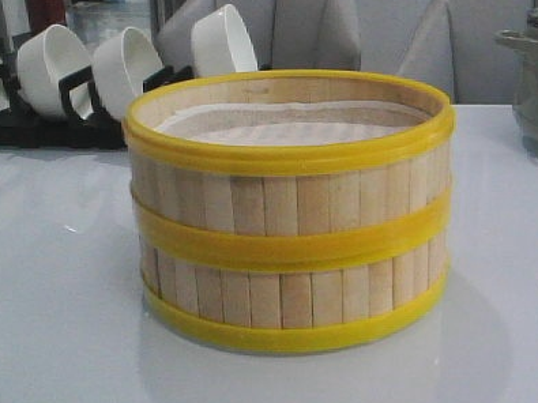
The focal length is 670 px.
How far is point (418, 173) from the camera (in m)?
0.393
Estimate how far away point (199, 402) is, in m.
0.366
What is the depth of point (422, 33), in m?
1.071
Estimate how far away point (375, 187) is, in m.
0.374
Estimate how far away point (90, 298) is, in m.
0.469
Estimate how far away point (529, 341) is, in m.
0.418
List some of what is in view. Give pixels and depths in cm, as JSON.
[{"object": "black dish rack", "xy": [64, 125], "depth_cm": 78.7}]
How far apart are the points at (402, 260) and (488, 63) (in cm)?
76.2
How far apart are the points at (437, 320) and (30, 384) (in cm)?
24.9
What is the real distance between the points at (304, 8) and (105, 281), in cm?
117.9
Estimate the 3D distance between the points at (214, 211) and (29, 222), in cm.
30.1
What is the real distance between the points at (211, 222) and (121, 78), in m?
0.423
